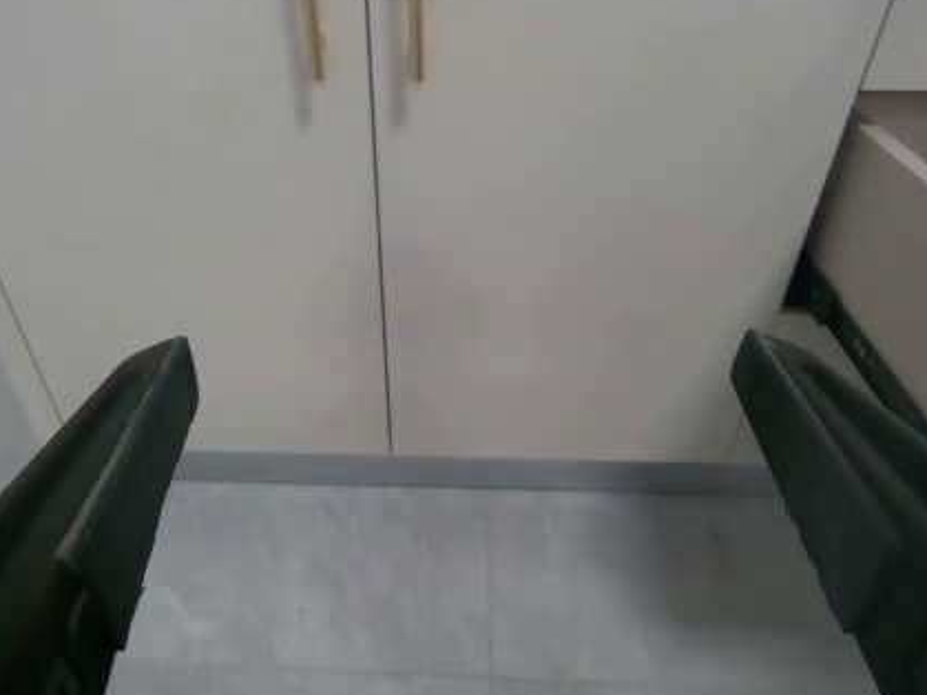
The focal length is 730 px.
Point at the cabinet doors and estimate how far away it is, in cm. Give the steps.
Pixel: (598, 206)
Edge pixels: (381, 222), (806, 222)
Size in pixels = 806 − 381 = 425 px
Physical size ≈ 38.7 cm
Distance = focal length × physical size ÷ size in pixels = 730 × 38.7 ÷ 425 = 66.5 cm
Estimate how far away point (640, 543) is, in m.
0.893
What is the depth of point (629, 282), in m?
0.704
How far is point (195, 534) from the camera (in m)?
0.909
